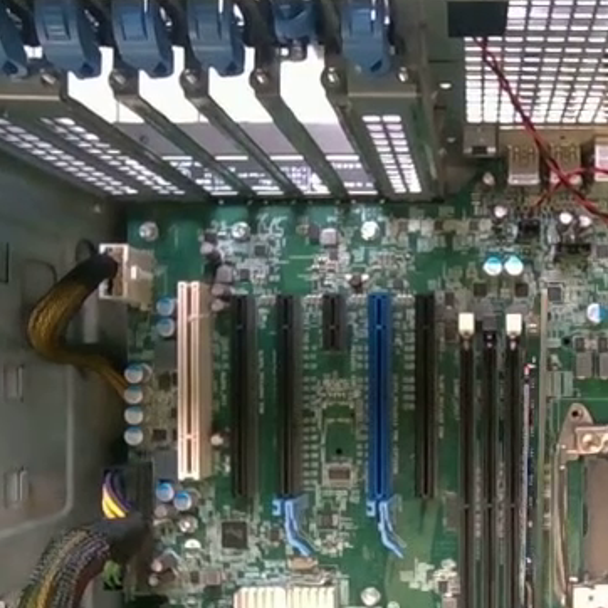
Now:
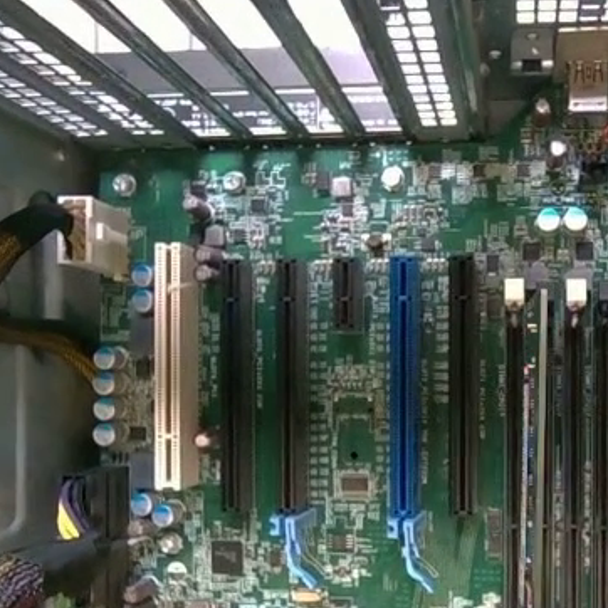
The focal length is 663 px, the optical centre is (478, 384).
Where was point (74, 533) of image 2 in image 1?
[119, 513]
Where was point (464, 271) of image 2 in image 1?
[427, 306]
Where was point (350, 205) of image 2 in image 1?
[335, 251]
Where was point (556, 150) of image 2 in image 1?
[499, 213]
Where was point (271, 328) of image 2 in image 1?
[271, 349]
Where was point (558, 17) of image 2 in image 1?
[499, 119]
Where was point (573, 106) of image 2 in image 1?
[512, 180]
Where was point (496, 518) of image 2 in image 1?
[452, 500]
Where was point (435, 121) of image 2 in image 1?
[404, 188]
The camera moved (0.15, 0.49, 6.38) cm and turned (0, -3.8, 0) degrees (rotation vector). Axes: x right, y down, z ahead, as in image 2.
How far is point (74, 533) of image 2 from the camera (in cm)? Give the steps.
Same point in image 1: (119, 513)
Lens distortion: small
Corrected for the turn = (119, 513) rotated by (0, 3.8, 0) degrees = (174, 509)
Disparity in x = 174 - 74 = 100 px
Pixels from centre = 174 - 478 = -304 px
Depth = (focal length * move right - pixels from centre * move ahead) / disparity = (663 * 0.15 - (-304) * 6.38) / 100 = (99.45 - (-1939.52)) / 100 = 2038.97 / 100 = 20.4 cm
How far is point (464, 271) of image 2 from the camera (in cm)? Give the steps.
Same point in image 1: (427, 306)
Lens distortion: small
Corrected for the turn = (427, 306) rotated by (0, 3.8, 0) degrees = (471, 306)
Disparity in y = 306 - 271 = 35 px
Pixels from centre = 306 - 384 = -78 px
Depth = (focal length * move down - pixels from centre * move ahead) / disparity = (663 * 0.49 - (-78) * 6.38) / 35 = (324.87 - (-497.64)) / 35 = 822.51 / 35 = 23.5 cm
